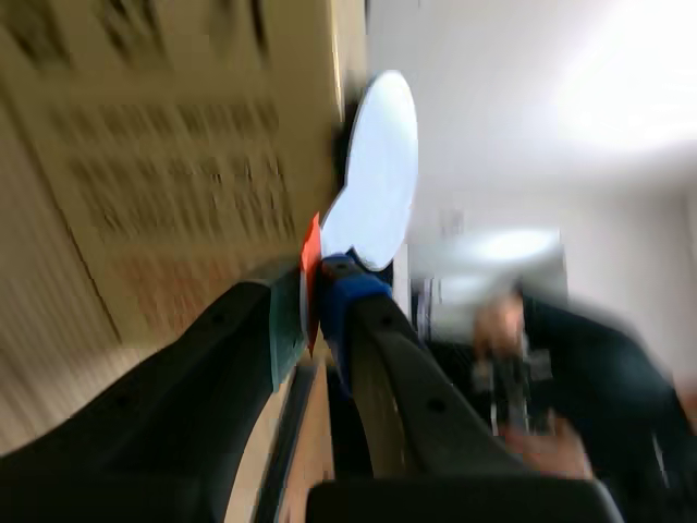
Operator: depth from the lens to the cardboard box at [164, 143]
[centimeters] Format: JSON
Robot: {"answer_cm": 12.5}
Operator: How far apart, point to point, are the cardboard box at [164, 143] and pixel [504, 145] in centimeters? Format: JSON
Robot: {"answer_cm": 192.4}
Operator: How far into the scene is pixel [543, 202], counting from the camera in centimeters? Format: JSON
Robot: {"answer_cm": 237.5}
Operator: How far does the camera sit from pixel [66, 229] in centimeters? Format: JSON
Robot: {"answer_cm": 14.9}
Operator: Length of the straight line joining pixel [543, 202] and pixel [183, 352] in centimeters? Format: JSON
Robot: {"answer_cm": 256.6}
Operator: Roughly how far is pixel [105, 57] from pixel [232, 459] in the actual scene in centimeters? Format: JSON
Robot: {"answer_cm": 10.7}
